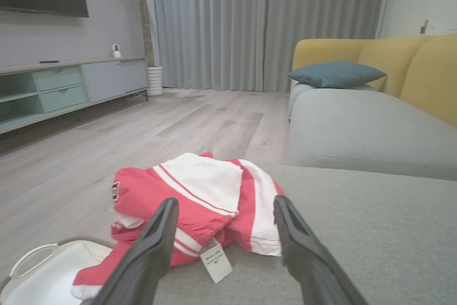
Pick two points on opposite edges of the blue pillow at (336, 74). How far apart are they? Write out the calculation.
True size ≈ 65.2 cm
Opposite edges: (288, 74), (385, 74)
Apparent size = 385 - 288 = 97 px
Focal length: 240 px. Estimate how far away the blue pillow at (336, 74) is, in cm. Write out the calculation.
Depth = focal length × true size / apparent size = 240 × 65.2 / 97 = 161.3 cm
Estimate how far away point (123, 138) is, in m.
1.788
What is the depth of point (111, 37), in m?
2.754
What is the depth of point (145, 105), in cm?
278.3
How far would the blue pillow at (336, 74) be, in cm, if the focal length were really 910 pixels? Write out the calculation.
Depth = focal length × true size / apparent size = 910 × 65.2 / 97 = 611.7 cm
